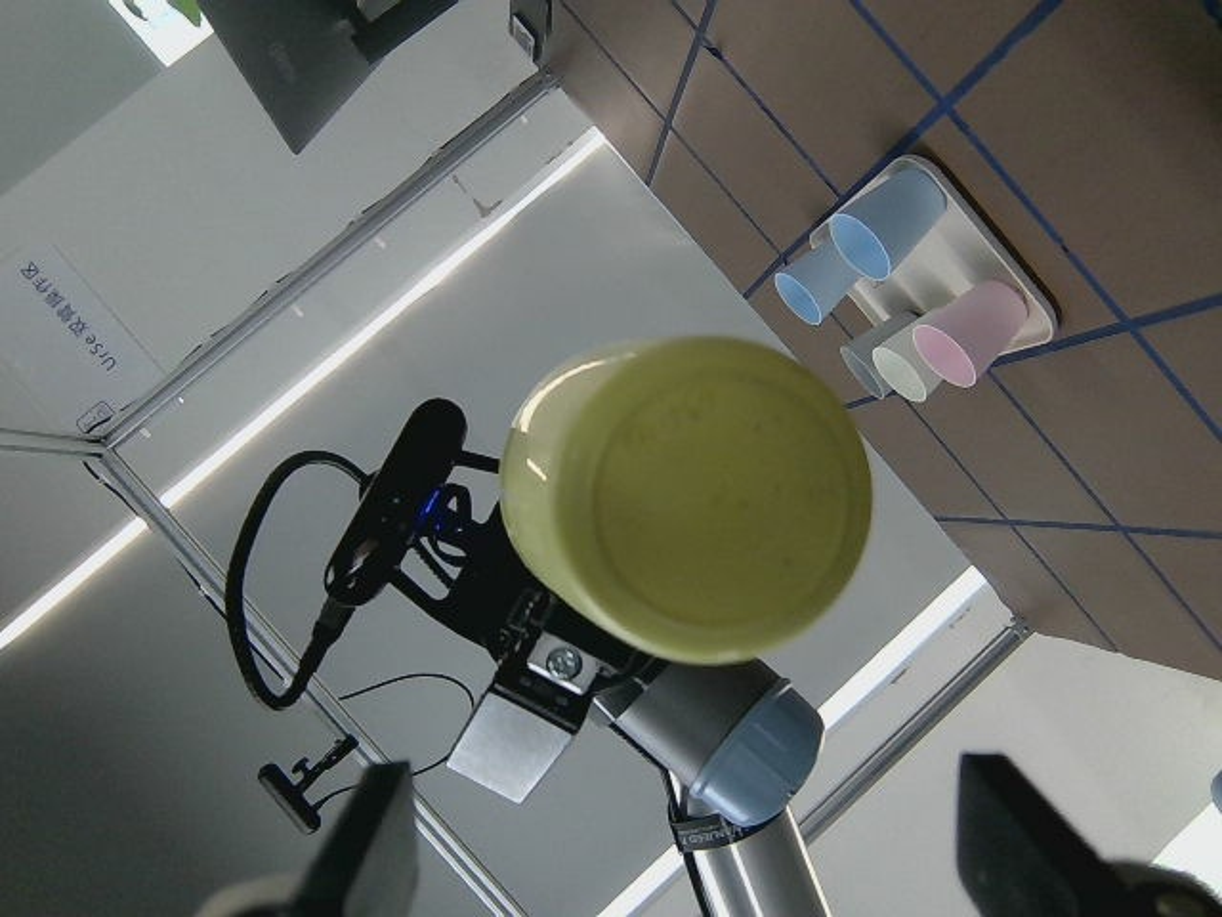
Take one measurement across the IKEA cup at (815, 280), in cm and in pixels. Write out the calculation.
Real size ≈ 6.9 cm
Endpoints: (796, 260), (838, 304)
Size in the image = sqrt((838 - 796)^2 + (304 - 260)^2) = 61 px
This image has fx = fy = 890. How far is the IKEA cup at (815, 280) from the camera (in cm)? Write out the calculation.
Distance from the camera = focal length * real size / size in the image = 890 * 6.9 / 61 = 100.7 cm
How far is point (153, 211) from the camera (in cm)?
259.6
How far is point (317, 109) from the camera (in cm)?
128.6
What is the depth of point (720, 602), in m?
0.213
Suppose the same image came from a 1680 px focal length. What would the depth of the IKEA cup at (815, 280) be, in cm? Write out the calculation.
Distance from the camera = focal length * real size / size in the image = 1680 * 6.9 / 61 = 190.0 cm
